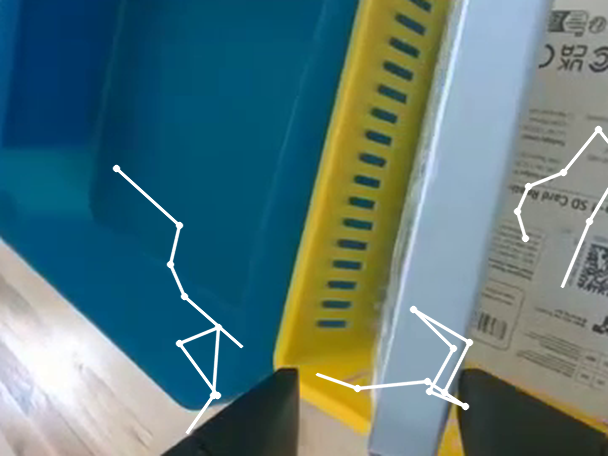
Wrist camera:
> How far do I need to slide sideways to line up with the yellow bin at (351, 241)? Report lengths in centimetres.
0.3 cm to the left
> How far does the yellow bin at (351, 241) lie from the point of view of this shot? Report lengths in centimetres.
17.8 cm
